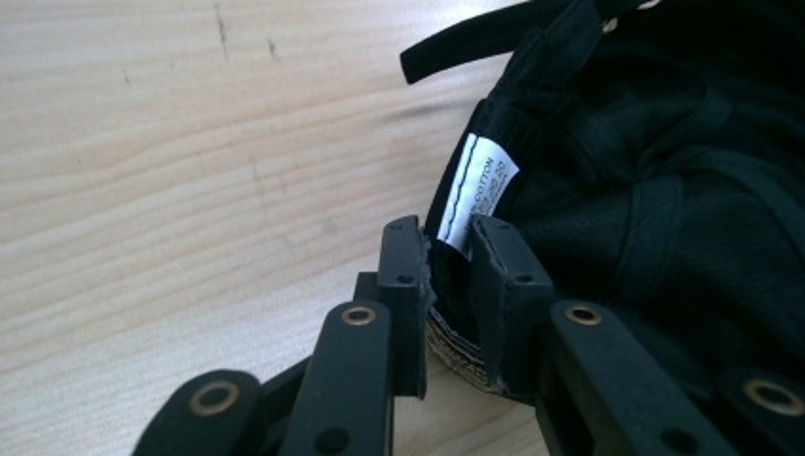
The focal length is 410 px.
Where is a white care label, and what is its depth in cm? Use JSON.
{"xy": [486, 170], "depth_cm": 10.2}
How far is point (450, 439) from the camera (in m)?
0.123
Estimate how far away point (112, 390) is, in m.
0.120
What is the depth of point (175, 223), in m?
0.148
